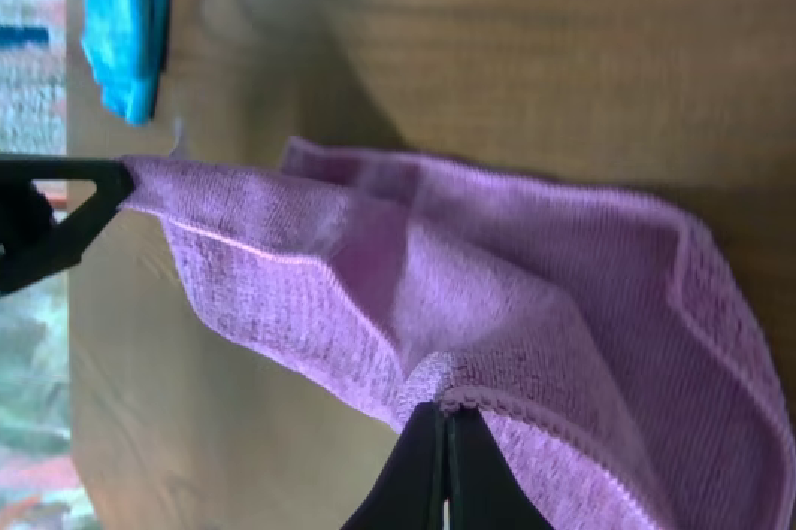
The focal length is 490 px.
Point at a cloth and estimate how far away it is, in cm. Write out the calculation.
Pixel: (429, 278)
Edges: (185, 287), (779, 392)
Size in the image = √((779 - 185)² + (392 - 287)²) = 603 px
True size ≈ 24.8 cm
Depth = focal length · true size / size in the image = 490 · 24.8 / 603 = 20.2 cm
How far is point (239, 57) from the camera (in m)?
0.349
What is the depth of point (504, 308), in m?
0.173
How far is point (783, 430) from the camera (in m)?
0.135
